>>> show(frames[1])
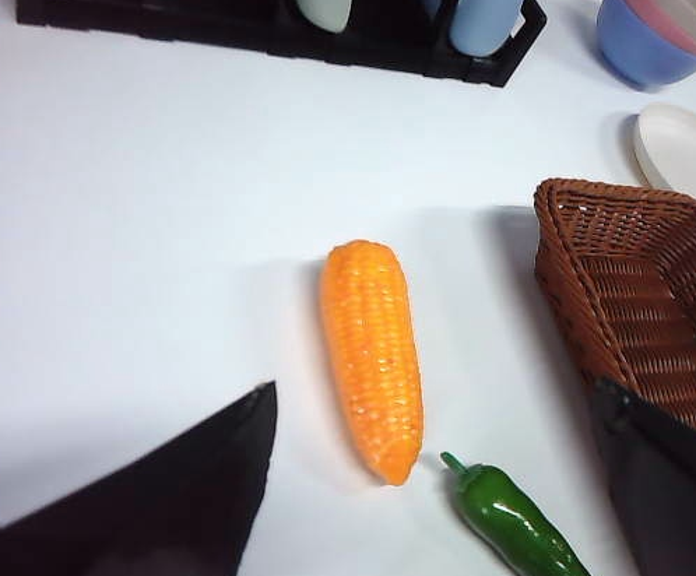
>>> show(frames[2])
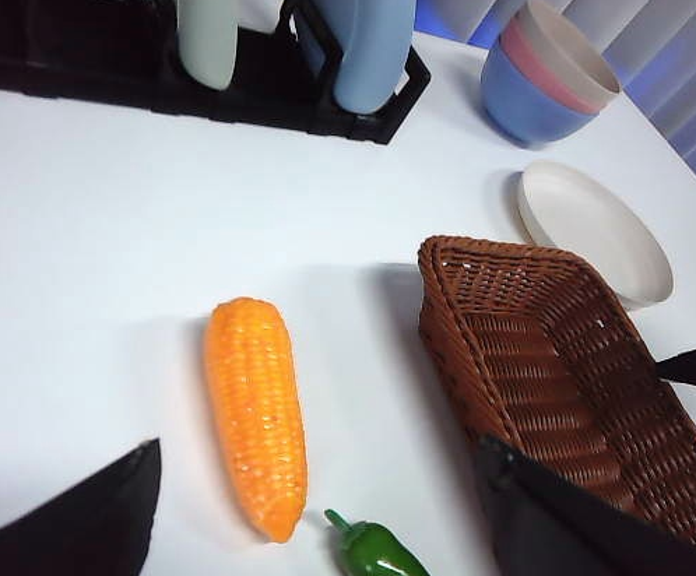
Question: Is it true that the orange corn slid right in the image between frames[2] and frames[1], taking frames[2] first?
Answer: yes

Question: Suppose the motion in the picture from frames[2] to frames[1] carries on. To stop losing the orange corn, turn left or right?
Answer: right

